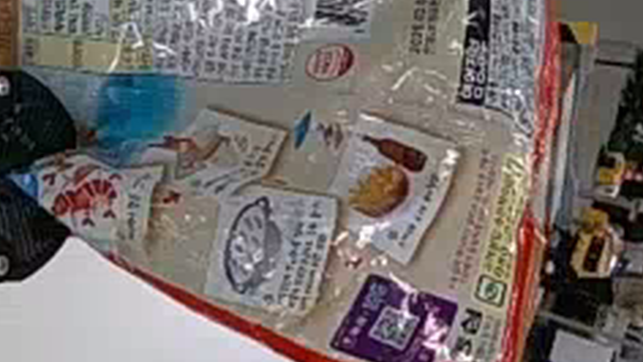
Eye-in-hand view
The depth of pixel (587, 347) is 8.58m.
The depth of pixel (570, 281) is 8.04m.
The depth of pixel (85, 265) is 0.52m.
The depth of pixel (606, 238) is 8.29m.
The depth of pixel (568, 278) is 8.15m.
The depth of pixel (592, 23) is 2.02m.
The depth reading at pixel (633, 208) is 10.63m.
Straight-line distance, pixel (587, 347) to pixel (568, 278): 1.17m.
